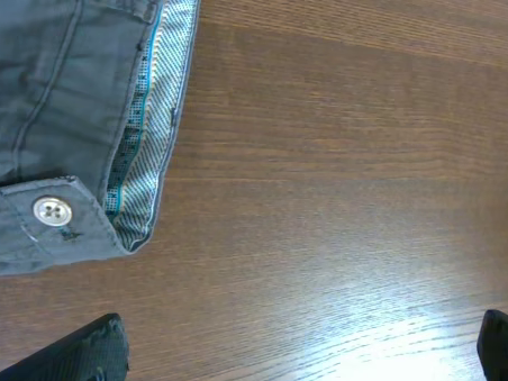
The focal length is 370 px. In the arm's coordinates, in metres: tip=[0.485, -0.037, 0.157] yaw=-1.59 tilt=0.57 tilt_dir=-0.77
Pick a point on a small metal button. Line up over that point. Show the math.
Small metal button: pixel (51, 208)
Going straight down, the gripper lands at: (206, 240)
Offset right in the image ≈ -0.077 m
Offset up in the image ≈ 0.028 m
Image right, in the arm's axes = (cos(yaw), sin(yaw)) = (cos(-1.59), sin(-1.59)) = (-0.019, -1.000)
Image up, in the arm's axes = (-sin(yaw), cos(yaw)) = (1.000, -0.019)
Move = offset right * image right + offset up * image up = -0.077 * (-0.019, -1.000) + 0.028 * (1.000, -0.019) = (0.029, 0.076) m
Goal = tip + move = (0.485, -0.037) + (0.029, 0.076) = (0.514, 0.039) m
Distance to move = sqrt(0.029^2 + 0.076^2) = 0.081 m
Already lined up (within 0.02 m)? 0.081 >= 0.02, so no
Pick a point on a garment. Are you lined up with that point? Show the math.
Garment: pixel (69, 67)
Going straight down, the gripper lands at: (206, 240)
Offset right in the image ≈ -0.073 m
Offset up in the image ≈ 0.097 m
Image right, in the arm's axes = (cos(yaw), sin(yaw)) = (cos(-1.59), sin(-1.59)) = (-0.019, -1.000)
Image up, in the arm's axes = (-sin(yaw), cos(yaw)) = (1.000, -0.019)
Move = offset right * image right + offset up * image up = -0.073 * (-0.019, -1.000) + 0.097 * (1.000, -0.019) = (0.098, 0.071) m
Goal = tip + move = (0.485, -0.037) + (0.098, 0.071) = (0.583, 0.034) m
Distance to move = sqrt(0.098^2 + 0.071^2) = 0.121 m
Lined up (within 0.02 m)? 0.121 >= 0.02, so no
